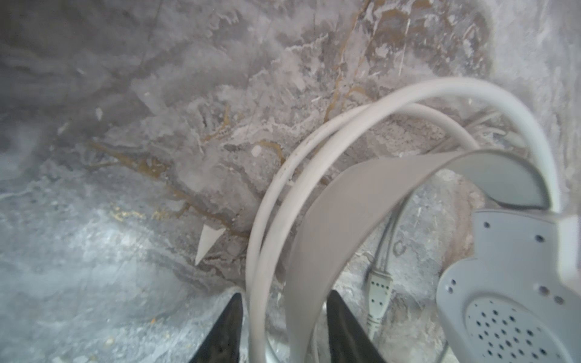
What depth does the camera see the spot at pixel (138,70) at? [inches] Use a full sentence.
The spot at pixel (138,70) lies at roughly 2.9 in from the camera.

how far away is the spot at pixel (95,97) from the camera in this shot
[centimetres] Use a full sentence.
Looking through the camera, the spot at pixel (95,97) is about 7.2 cm away.

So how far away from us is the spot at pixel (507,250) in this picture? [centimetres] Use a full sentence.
The spot at pixel (507,250) appears at a camera distance of 12.4 cm.

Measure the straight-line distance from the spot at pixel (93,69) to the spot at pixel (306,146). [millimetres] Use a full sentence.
The Euclidean distance from the spot at pixel (93,69) to the spot at pixel (306,146) measures 85 mm.

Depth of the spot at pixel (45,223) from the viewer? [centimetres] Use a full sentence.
Looking through the camera, the spot at pixel (45,223) is about 7.4 cm away.

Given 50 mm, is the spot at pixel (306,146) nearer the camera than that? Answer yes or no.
No

